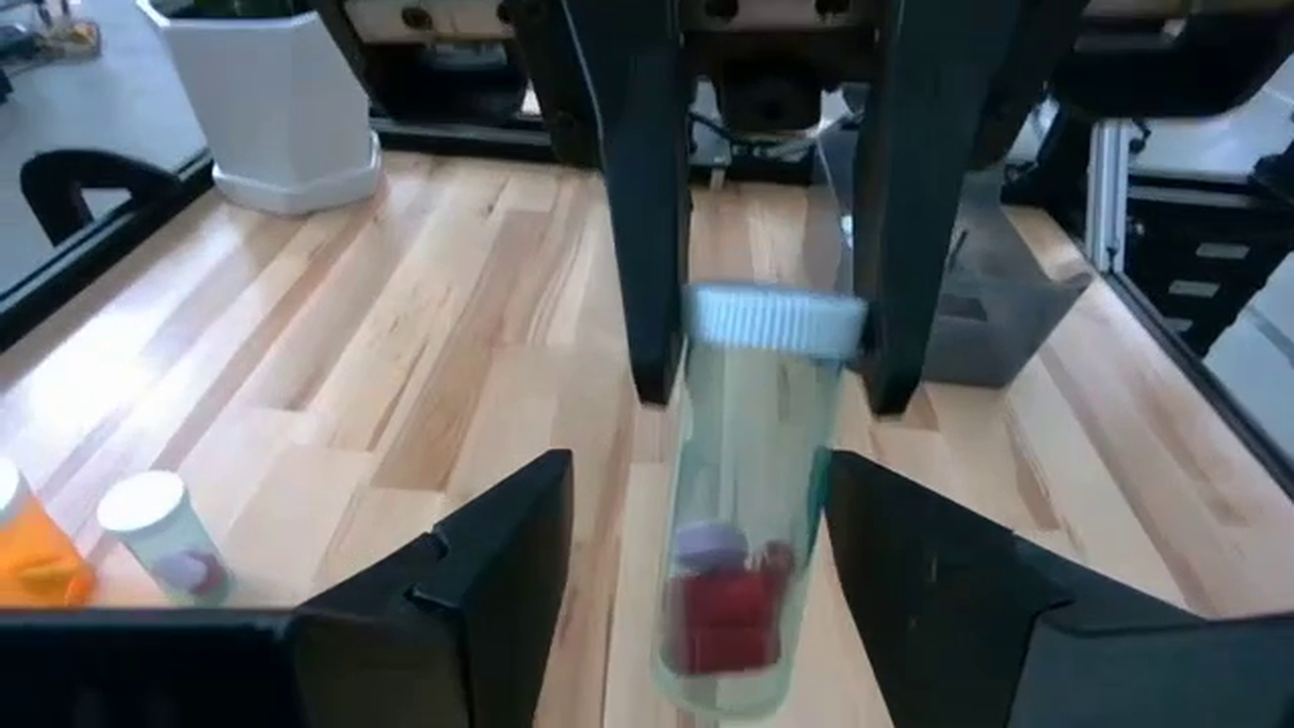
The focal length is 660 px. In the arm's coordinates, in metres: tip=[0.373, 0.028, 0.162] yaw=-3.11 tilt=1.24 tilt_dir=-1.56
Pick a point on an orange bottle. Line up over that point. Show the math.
Orange bottle: pixel (47, 575)
Where the gripper would land: (711, 483)
Offset right in the image ≈ -0.243 m
Offset up in the image ≈ 0.074 m (measured parallel to the ground, though from here the point appears below the landing spot)
Image right, in the arm's axes = (cos(yaw), sin(yaw)) = (cos(-3.11), sin(-3.11)) = (-1.000, -0.032)
Image up, in the arm's axes = (-sin(yaw), cos(yaw)) = (0.032, -1.000)
Move = offset right * image right + offset up * image up = -0.243 * (-1.000, -0.032) + 0.074 * (0.032, -1.000) = (0.245, -0.066) m
New position = tip + move = (0.373, 0.028) + (0.245, -0.066) = (0.618, -0.038) m
Distance to move = sqrt(0.245^2 + (-0.066)^2) = 0.254 m
Lined up before moving (within 0.02 m)? 0.254 >= 0.02, so no
